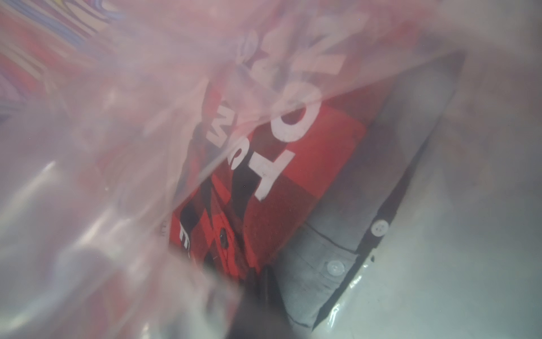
Work out how far the surface at [99, 26] is from the surface at [423, 210].
=> Close to 0.559 meters.
How do the surface at [430, 193] and the surface at [99, 26] compare, which is closer to the camera?
=> The surface at [430, 193] is closer.
Would you say the surface at [285, 198] is behind the surface at [59, 43], depth-wise, from the camera's view?
=> Nope
What's the camera depth reading for the surface at [423, 210]?
=> About 0.118 meters.
What distance is the surface at [440, 224] from the camera at?
=> Estimated at 0.114 meters.
If I'm looking through this camera, how far away is the surface at [438, 270]?
=> The surface at [438, 270] sits about 0.112 meters away.
What's the as-the-crow-flies distance from the surface at [440, 224] to the surface at [285, 198]?
=> Best guess: 0.094 meters.
